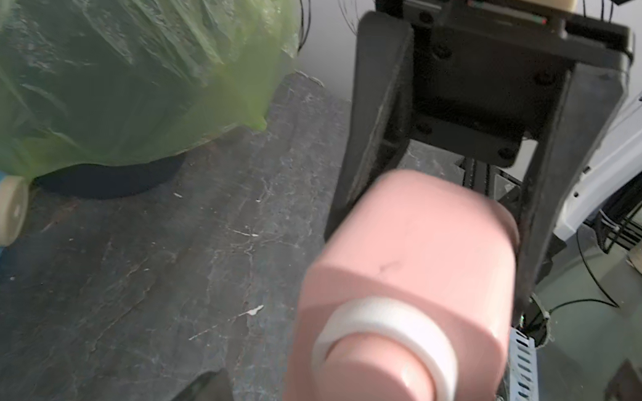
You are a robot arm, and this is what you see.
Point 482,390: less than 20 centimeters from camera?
Yep.
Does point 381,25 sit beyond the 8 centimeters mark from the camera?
Yep.
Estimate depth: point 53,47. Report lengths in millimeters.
294 millimeters.
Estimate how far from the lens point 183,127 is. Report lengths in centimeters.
36.1 centimeters.
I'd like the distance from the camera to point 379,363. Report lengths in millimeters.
93 millimeters.
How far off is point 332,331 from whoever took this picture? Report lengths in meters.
0.103 meters.
